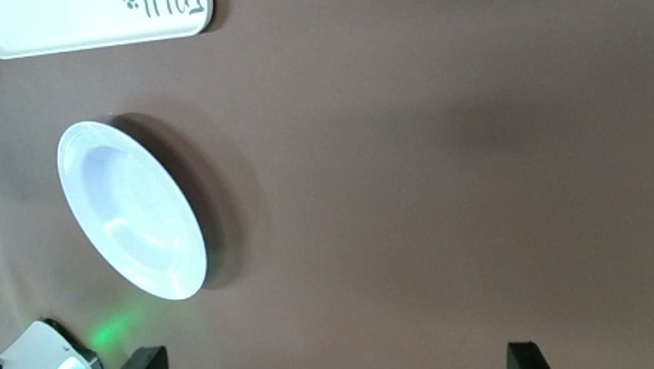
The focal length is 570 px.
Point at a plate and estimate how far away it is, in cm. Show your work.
Location: (129, 206)
Opposite edges: (69, 127), (193, 292)
Span in the image = √((193 - 69)² + (292 - 127)²) = 206 px
Real span ≈ 21.7 cm
Distance from the camera = focal length × real span / span in the image = 570 × 21.7 / 206 = 60.0 cm
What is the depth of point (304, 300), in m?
0.579
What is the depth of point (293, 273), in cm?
56.7
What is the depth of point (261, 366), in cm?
68.1
